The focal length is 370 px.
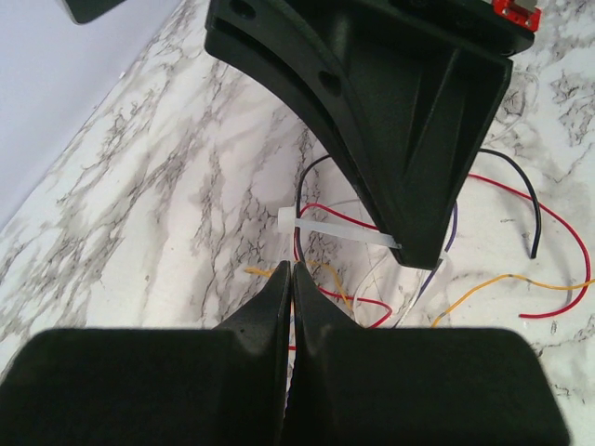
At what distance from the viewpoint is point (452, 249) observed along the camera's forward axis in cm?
24.0

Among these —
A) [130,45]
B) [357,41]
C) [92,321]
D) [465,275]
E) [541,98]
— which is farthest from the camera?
[130,45]

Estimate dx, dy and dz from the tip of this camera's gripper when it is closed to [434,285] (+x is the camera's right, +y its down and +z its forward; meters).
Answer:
(0.094, 0.021, 0.082)

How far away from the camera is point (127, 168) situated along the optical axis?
42.7cm

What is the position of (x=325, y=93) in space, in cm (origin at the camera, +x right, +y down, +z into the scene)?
(0.9, -4.3, 11.8)

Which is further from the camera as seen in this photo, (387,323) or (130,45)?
(130,45)

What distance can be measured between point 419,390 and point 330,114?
107 millimetres

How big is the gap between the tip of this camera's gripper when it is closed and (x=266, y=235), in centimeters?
15.3

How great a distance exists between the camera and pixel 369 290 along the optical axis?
0.246m

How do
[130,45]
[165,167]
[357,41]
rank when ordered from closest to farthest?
[357,41]
[165,167]
[130,45]

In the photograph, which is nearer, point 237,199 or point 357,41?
point 357,41

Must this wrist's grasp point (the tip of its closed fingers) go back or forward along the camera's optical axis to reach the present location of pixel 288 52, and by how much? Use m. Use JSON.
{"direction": "back", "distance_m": 0.037}

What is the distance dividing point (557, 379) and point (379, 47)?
0.611ft

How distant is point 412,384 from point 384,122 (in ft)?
0.356

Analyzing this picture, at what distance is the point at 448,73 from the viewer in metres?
0.121

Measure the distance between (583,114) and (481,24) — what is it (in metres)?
0.203

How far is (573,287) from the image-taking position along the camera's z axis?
20.3cm

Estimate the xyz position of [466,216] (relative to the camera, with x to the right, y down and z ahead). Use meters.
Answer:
(0.115, -0.006, 0.247)

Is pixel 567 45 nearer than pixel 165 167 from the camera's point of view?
Yes

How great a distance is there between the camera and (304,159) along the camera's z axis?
330mm

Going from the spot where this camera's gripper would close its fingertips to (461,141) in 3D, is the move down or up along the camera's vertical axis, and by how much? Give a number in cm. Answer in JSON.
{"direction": "up", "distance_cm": 4.9}

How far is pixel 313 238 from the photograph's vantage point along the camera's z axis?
0.283m

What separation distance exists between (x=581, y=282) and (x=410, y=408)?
0.230 meters

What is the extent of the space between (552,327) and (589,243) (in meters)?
0.057

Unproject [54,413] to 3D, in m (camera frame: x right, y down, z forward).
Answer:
(-0.020, 0.015, 0.029)

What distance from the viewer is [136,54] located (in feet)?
2.009

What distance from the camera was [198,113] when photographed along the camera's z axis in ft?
1.417
